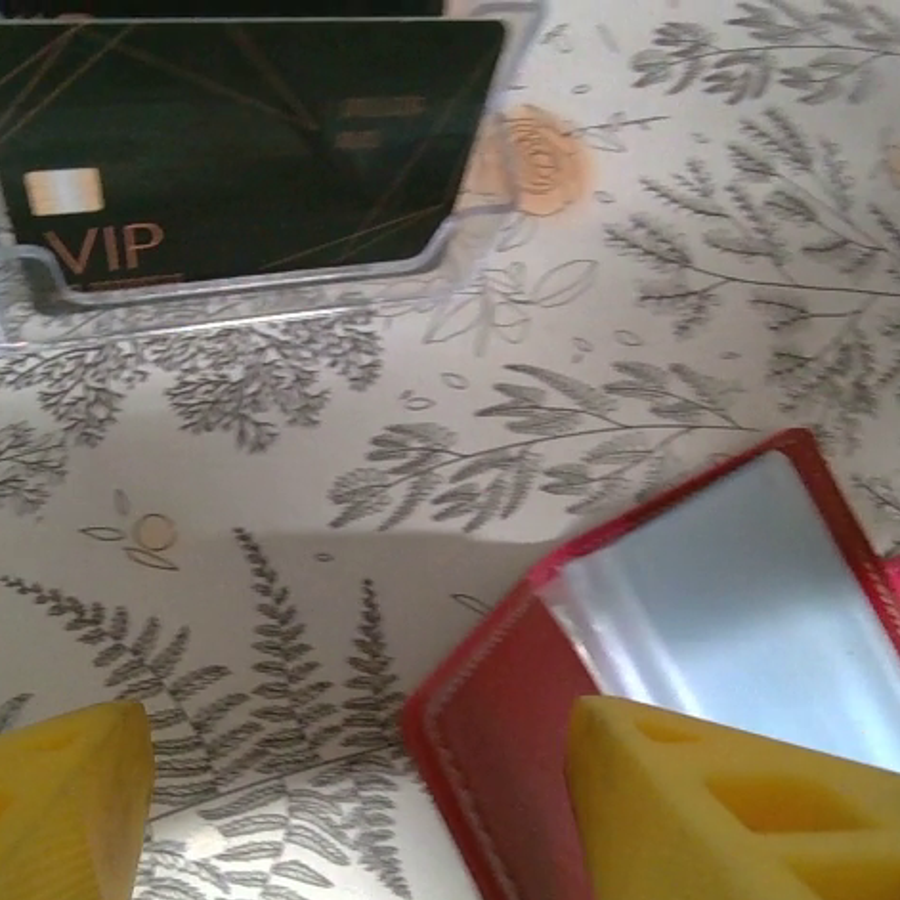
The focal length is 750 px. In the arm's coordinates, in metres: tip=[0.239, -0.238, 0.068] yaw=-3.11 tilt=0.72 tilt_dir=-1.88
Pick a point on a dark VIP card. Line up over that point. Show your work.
Dark VIP card: pixel (171, 151)
Going straight down, the gripper lands at: (283, 694)
Gap right in the picture ≈ -0.026 m
Gap up in the picture ≈ 0.091 m
Picture right, in the arm's axes = (cos(yaw), sin(yaw)) = (cos(-3.11), sin(-3.11)) = (-1.000, -0.032)
Picture up, in the arm's axes = (-sin(yaw), cos(yaw)) = (0.032, -1.000)
Move = gap right × picture right + gap up × picture up = -0.026 × (-1.000, -0.032) + 0.091 × (0.032, -1.000) = (0.029, -0.090) m
Goal = tip + move = (0.239, -0.238) + (0.029, -0.090) = (0.268, -0.328) m
Length of the move = √(0.029² + (-0.090)²) = 0.095 m
Lined up already (within 0.02 m)? 0.095 ≥ 0.02, so no
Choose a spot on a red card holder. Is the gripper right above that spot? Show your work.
Red card holder: pixel (484, 725)
Going straight down, the gripper lands at: (283, 694)
Gap right in the picture ≈ 0.040 m
Gap up in the picture ≈ -0.007 m
Picture right, in the arm's axes = (cos(yaw), sin(yaw)) = (cos(-3.11), sin(-3.11)) = (-1.000, -0.032)
Picture up, in the arm's axes = (-sin(yaw), cos(yaw)) = (0.032, -1.000)
Move = gap right × picture right + gap up × picture up = 0.040 × (-1.000, -0.032) + (-0.007) × (0.032, -1.000) = (-0.040, 0.006) m
Goal = tip + move = (0.239, -0.238) + (-0.040, 0.006) = (0.199, -0.232) m
Length of the move = √((-0.040)² + 0.006²) = 0.040 m
Lined up (within 0.02 m)? 0.040 ≥ 0.02, so no
